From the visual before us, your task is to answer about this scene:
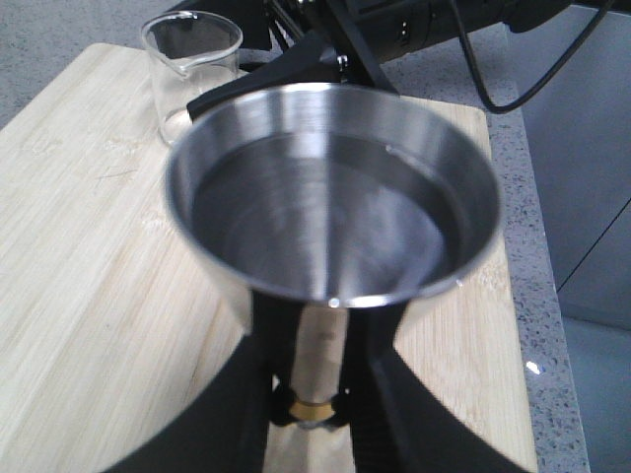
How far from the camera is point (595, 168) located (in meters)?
0.802

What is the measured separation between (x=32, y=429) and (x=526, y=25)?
0.325 meters

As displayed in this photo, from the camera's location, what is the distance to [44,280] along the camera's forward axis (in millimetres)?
206

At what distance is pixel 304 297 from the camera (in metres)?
0.067

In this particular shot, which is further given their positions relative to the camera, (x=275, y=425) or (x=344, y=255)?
(x=344, y=255)

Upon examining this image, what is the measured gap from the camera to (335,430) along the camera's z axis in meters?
0.084

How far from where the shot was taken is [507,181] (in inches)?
12.19

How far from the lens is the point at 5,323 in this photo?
191 millimetres

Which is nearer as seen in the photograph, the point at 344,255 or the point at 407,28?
the point at 344,255

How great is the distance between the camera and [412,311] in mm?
77

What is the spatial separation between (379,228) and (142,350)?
0.120m

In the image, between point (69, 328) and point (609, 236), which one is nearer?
point (69, 328)

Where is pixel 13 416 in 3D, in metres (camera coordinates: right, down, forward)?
(-0.104, 0.068, 0.168)

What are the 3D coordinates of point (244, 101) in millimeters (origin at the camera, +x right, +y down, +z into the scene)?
(-16, -26, 107)

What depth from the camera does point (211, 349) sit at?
193 mm

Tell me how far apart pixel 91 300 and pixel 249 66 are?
215mm

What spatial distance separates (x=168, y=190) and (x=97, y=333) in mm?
127

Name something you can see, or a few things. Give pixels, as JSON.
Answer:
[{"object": "gold band", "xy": [314, 406]}]
